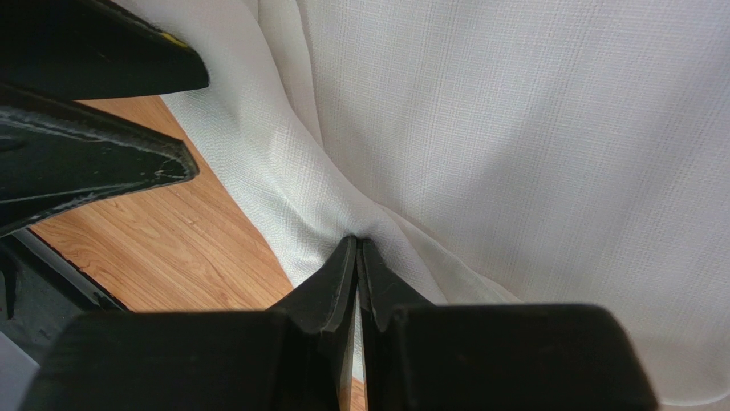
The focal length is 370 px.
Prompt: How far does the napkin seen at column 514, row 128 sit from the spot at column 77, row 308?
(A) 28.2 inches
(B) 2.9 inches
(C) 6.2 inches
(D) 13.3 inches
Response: (D)

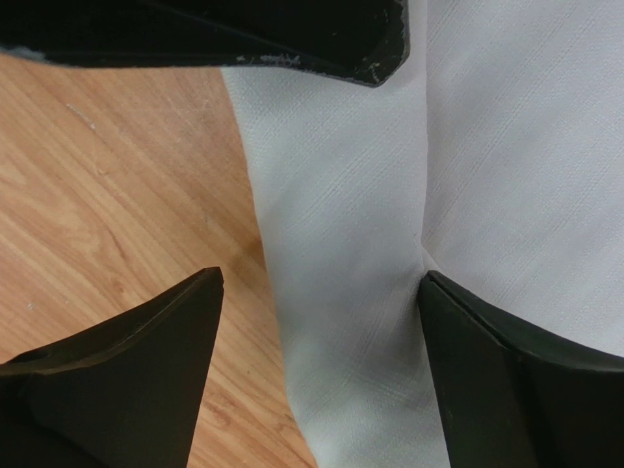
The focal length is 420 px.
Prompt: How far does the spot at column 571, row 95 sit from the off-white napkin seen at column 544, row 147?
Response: 0.7 inches

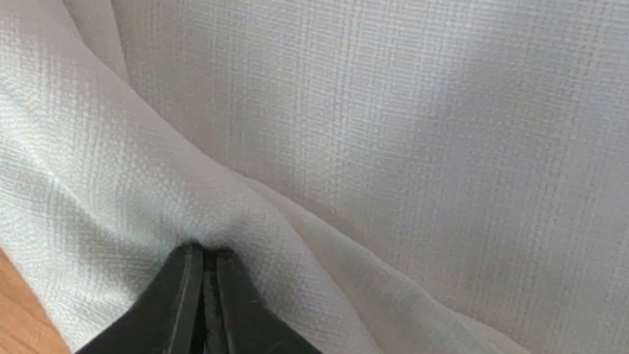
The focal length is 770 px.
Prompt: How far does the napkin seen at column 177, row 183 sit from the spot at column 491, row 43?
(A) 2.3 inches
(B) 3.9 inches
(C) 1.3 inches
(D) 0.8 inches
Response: (A)

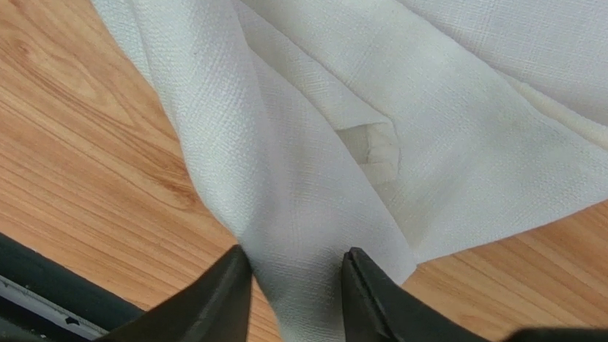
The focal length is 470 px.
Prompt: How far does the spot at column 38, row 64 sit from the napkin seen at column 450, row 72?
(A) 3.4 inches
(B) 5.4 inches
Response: (B)

